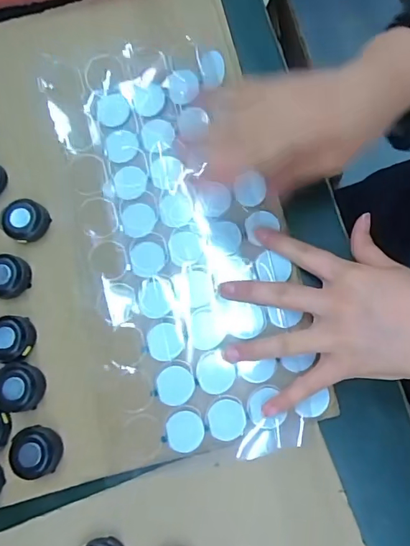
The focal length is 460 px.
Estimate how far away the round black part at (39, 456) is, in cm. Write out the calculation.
Endpoints: (9, 452), (63, 452)
Physical span ≈ 3.4 cm
Span in pixels = 63 − 9 = 54 px
Depth = focal length × physical span / span in pixels = 460 × 3.4 / 54 = 29.0 cm
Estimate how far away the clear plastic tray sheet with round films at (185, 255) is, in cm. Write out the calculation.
Endpoints: (149, 48), (239, 457)
Physical span ≈ 28.7 cm
Span in pixels = √((239 − 149)² + (457 − 48)²) = 419 px
Depth = focal length × physical span / span in pixels = 460 × 28.7 / 419 = 31.5 cm
